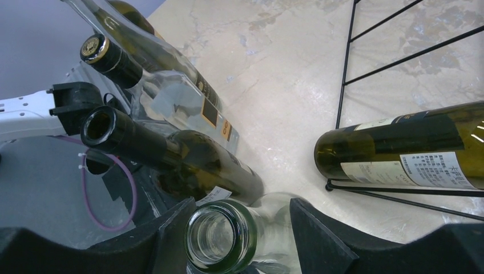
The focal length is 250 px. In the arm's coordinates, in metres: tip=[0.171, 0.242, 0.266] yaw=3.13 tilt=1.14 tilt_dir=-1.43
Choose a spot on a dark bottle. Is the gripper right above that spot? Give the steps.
Dark bottle: pixel (202, 173)
Going straight down, the gripper lands at: (296, 224)
Error right in the picture ≈ -0.060 m
Error up in the picture ≈ 0.036 m
Picture right, in the arm's axes = (cos(yaw), sin(yaw)) = (cos(3.13), sin(3.13)) = (-1.000, 0.012)
Picture up, in the arm's axes = (-sin(yaw), cos(yaw)) = (-0.012, -1.000)
Move = error right × picture right + error up × picture up = -0.060 × (-1.000, 0.012) + 0.036 × (-0.012, -1.000) = (0.060, -0.037) m
Target = tip + move = (0.171, 0.242) + (0.060, -0.037) = (0.231, 0.205) m
Distance to move = √(0.060² + (-0.037)²) = 0.070 m
Lined up (within 0.02 m)? 0.070 ≥ 0.02, so no
